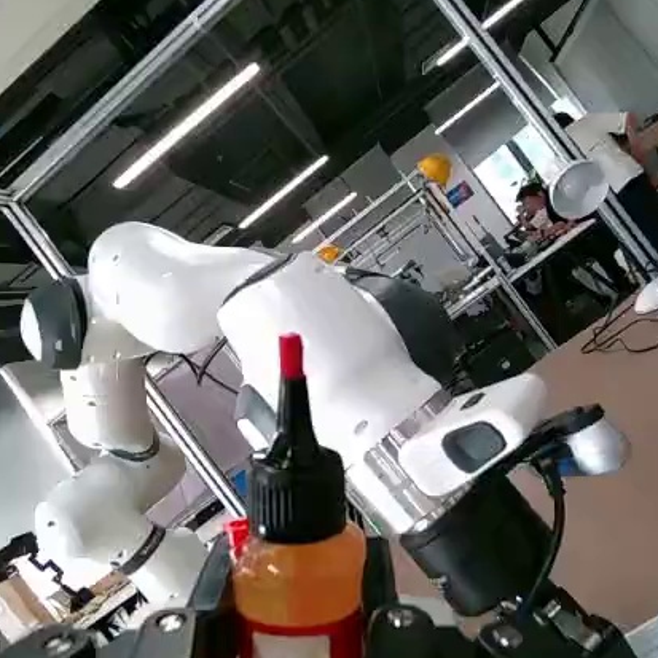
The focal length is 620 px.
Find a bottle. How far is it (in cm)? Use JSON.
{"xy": [297, 572], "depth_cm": 12.2}
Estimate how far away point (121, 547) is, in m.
0.84
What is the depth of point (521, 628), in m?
0.10
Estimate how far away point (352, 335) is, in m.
0.39
